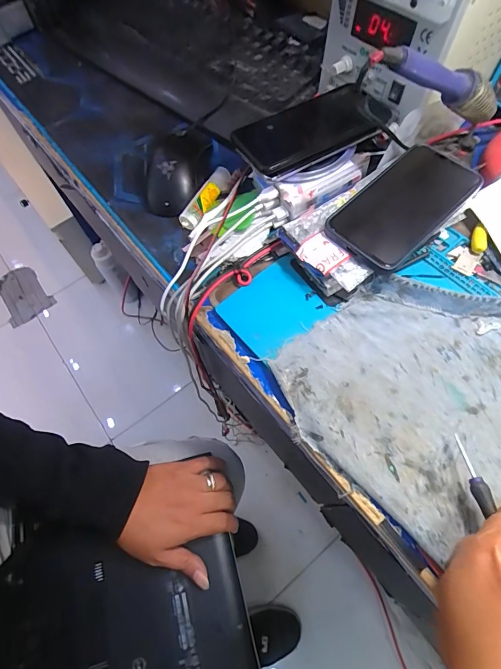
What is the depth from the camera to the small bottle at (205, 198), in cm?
41.1
